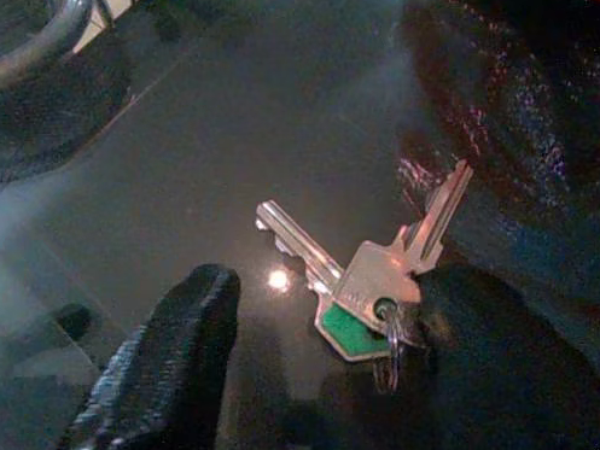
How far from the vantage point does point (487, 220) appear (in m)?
0.13

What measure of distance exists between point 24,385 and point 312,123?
0.11 m

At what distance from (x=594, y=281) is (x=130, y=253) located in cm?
12.3

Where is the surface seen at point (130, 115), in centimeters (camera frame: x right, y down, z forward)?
(-5.6, -3.6, 16.1)

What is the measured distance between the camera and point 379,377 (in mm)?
113

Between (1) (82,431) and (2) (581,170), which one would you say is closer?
(1) (82,431)

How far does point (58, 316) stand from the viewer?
13.7cm

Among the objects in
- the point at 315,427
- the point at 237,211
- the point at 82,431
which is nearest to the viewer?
the point at 82,431

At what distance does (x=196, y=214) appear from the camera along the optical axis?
14.2 centimetres

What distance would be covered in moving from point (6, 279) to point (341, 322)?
10.3 centimetres

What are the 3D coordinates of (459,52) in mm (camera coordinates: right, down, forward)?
(49, -53, 152)

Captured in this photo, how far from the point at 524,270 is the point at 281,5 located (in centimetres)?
11.8

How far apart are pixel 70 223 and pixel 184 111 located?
50mm

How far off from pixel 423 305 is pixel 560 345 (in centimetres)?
3.6

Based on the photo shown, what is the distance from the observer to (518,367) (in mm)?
66

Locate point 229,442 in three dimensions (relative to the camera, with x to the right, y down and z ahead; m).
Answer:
(-0.017, 0.052, 0.115)

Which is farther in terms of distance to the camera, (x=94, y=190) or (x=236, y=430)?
(x=94, y=190)

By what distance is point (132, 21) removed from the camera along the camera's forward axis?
0.18 meters

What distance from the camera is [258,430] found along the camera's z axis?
11.5 cm

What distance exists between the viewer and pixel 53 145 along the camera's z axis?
162 mm

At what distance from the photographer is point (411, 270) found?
0.12 meters

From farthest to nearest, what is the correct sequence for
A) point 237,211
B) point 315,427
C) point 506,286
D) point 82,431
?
point 237,211 → point 315,427 → point 506,286 → point 82,431

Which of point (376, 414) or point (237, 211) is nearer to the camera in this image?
point (376, 414)
